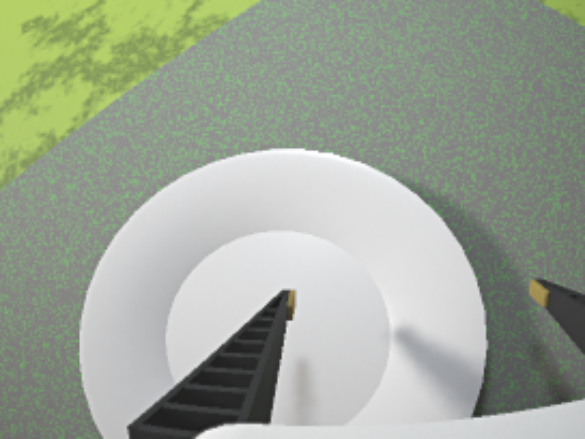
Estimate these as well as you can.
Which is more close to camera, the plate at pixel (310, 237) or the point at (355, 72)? plate at pixel (310, 237)
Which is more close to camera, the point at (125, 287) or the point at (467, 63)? point at (125, 287)
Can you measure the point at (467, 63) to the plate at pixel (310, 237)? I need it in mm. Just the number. 135
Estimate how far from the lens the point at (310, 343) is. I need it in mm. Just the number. 191
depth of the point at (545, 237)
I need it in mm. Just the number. 198
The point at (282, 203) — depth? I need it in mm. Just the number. 214
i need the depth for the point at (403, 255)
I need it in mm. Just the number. 195
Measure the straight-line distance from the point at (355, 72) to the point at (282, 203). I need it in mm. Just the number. 93
